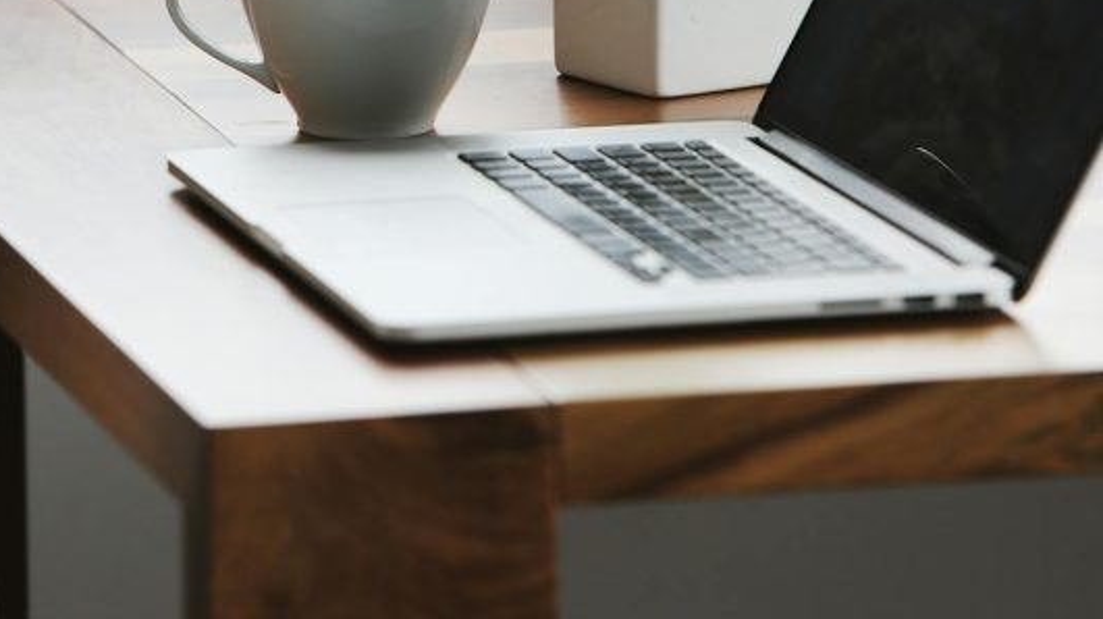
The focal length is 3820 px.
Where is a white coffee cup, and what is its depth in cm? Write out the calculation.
Position in the image: (356, 17)
Endpoints: (169, 13), (480, 17)
Apparent size = √((480 − 169)² + (17 − 13)²) = 311 px
Physical size ≈ 11.5 cm
Depth = focal length × physical size / apparent size = 3820 × 11.5 / 311 = 141.3 cm
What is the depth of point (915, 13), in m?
1.36
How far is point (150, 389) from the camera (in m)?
1.14
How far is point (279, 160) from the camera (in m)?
1.35
